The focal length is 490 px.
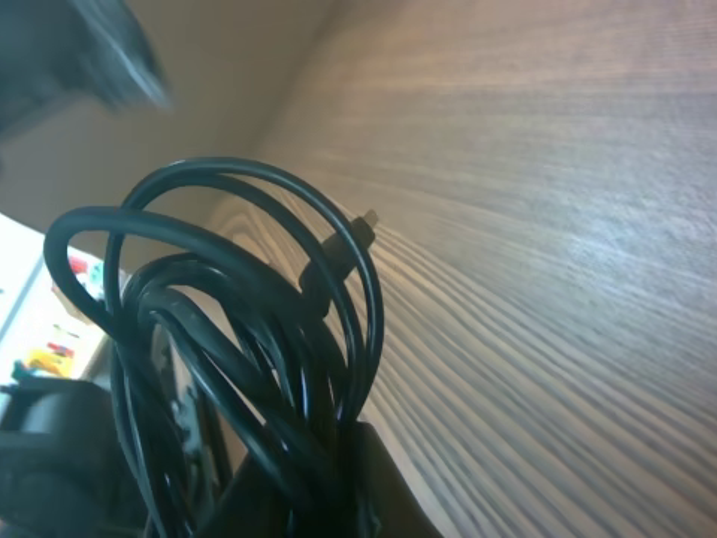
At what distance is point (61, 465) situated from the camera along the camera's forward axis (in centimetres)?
28.2

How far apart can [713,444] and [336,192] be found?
36.0cm

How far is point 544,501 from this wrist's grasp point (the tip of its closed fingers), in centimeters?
13.9

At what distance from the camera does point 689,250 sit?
0.640 ft

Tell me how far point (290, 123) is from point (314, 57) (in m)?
0.135

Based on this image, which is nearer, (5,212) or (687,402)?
(687,402)

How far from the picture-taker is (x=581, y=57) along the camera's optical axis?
11.39 inches

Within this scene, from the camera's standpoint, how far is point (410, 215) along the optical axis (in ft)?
1.164

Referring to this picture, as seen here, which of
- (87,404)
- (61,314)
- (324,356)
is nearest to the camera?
(324,356)

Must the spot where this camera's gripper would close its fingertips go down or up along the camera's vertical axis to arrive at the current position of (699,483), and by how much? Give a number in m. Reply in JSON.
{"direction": "down", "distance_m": 0.033}

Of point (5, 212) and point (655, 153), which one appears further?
point (5, 212)

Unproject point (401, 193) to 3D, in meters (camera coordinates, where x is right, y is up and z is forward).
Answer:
(0.032, 0.058, 0.377)

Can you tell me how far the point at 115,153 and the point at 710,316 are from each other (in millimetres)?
786

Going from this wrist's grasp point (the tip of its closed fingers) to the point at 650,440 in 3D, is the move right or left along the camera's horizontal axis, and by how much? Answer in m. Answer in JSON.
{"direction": "right", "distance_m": 0.109}

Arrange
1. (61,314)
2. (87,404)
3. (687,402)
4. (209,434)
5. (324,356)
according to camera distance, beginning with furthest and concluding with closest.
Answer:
(61,314), (209,434), (87,404), (687,402), (324,356)

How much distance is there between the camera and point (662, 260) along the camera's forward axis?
0.660 ft

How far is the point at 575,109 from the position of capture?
274 millimetres

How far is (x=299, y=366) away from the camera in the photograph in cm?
9.4

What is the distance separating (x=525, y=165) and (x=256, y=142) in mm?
600

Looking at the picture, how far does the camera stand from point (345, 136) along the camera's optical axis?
1.684ft

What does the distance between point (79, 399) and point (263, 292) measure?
300mm

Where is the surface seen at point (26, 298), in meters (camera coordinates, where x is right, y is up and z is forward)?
(-1.512, -0.133, 2.084)

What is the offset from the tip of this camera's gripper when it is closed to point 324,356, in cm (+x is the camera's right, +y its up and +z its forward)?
(0.0, 1.7, 0.1)

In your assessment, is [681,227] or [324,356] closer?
[324,356]

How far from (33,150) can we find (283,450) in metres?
0.813

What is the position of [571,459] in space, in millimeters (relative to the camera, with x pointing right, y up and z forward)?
(82, -74, 193)

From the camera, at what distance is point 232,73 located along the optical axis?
0.777 metres
